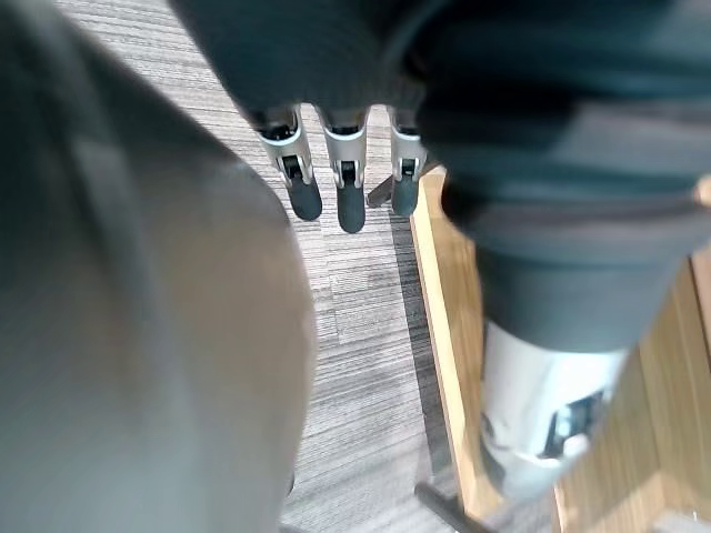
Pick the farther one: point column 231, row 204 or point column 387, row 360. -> point column 387, row 360
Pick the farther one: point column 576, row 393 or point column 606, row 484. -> point column 606, row 484
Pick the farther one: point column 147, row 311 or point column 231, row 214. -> point column 231, row 214
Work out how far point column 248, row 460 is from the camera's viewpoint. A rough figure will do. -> 10 centimetres
